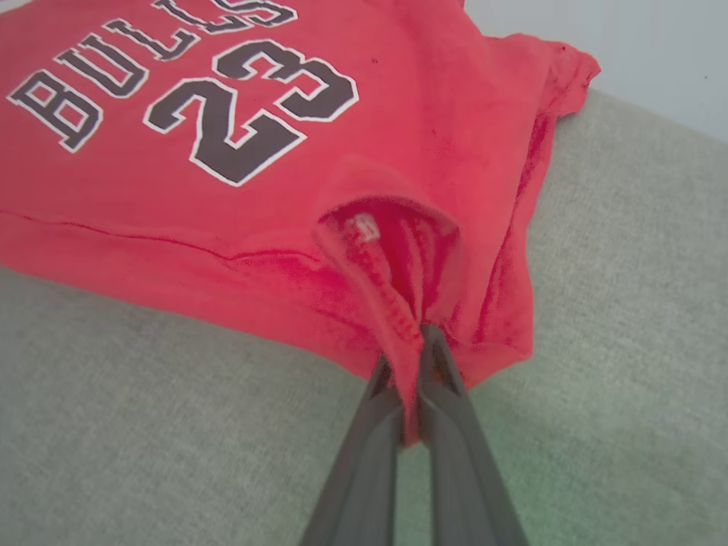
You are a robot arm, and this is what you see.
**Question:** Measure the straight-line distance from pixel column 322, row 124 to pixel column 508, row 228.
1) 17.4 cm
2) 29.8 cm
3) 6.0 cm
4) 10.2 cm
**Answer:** 4

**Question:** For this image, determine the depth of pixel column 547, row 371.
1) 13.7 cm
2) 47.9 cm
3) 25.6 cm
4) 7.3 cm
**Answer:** 1

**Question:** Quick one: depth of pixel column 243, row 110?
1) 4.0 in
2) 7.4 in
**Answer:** 2

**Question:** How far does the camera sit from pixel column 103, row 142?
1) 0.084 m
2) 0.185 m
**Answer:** 2

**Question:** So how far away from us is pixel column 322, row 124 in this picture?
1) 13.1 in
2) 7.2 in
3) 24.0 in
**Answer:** 2

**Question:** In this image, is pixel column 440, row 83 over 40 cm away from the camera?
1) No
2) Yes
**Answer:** 1

